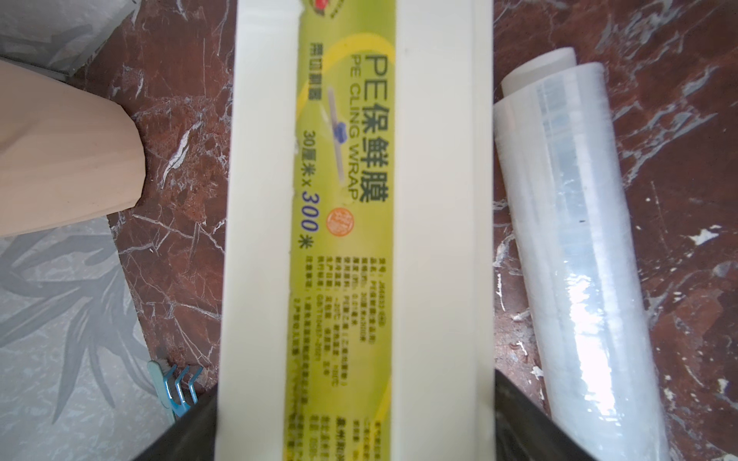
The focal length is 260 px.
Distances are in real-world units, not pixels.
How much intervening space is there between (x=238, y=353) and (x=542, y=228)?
18.2cm

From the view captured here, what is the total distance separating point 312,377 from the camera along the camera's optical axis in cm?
7.0

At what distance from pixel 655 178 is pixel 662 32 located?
86 millimetres

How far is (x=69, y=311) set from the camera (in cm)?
43.3

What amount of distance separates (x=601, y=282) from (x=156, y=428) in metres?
0.721

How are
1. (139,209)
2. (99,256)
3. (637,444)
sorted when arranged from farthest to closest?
1. (99,256)
2. (139,209)
3. (637,444)

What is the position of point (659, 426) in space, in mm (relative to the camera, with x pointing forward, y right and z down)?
(184, 212, 129)

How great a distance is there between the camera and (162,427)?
50.9cm

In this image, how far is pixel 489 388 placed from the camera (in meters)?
0.070

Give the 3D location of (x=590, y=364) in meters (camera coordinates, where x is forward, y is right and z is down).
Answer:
(0.171, 0.153, 0.082)

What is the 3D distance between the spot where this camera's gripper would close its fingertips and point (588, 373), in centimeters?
17.4

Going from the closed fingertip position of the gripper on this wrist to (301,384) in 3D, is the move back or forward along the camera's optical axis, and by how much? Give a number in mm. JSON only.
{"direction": "back", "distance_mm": 25}

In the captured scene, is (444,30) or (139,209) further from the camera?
(139,209)

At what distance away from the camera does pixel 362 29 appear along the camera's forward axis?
0.238 ft

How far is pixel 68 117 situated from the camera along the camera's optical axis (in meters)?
0.298

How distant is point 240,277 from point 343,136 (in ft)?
0.154

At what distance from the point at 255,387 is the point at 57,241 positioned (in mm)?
605

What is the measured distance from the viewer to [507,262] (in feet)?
0.722

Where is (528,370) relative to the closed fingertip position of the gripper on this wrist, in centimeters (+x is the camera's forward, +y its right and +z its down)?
(13.1, 14.7, 6.3)

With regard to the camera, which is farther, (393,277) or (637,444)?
(637,444)

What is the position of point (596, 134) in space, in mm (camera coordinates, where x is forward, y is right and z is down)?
(150, 137, -53)

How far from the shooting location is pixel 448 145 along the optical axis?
0.231 ft

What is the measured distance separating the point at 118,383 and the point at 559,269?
2.237ft

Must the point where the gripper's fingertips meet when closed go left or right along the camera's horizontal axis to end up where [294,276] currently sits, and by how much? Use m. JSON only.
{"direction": "left", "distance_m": 0.019}

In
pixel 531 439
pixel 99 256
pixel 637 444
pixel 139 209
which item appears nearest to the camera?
pixel 531 439

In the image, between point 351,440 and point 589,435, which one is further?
point 589,435

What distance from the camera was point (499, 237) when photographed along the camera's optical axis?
0.220 metres
